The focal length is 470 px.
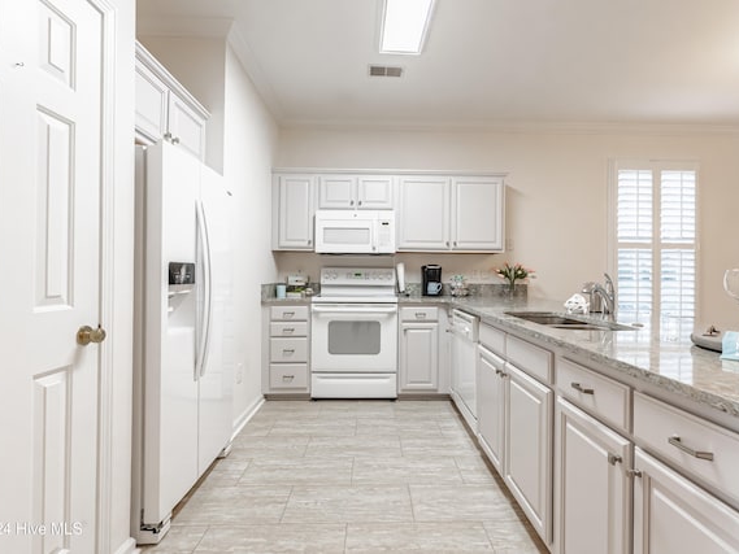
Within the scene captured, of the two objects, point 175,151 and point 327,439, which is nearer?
point 175,151

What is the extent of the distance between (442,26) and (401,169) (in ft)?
6.11

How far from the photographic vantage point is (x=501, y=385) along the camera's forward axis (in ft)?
7.89

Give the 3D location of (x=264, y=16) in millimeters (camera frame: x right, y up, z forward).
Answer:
(-651, 1619, 2948)

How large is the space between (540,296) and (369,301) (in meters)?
1.94

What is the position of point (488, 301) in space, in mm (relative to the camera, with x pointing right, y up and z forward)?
(996, -206, 3917)

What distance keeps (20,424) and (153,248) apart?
833mm

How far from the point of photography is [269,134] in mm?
4474

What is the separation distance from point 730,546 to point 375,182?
4.00m

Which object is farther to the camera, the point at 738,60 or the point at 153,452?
the point at 738,60

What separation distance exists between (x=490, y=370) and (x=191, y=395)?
1578mm

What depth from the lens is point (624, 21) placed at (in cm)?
290

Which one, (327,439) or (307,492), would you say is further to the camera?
(327,439)

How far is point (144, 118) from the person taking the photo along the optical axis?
7.53ft

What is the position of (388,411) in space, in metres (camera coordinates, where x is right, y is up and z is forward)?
(0.16, -1.11, 3.89)

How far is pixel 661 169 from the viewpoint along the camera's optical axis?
16.1 ft

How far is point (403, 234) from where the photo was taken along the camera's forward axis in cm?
460

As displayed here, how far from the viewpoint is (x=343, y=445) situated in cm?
309

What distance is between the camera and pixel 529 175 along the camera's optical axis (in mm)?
4931

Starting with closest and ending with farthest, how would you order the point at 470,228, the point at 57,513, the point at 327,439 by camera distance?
the point at 57,513 → the point at 327,439 → the point at 470,228

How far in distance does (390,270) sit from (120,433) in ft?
10.6

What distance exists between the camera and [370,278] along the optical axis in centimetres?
474

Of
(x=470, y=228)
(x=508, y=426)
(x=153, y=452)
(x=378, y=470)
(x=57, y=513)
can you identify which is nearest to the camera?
(x=57, y=513)
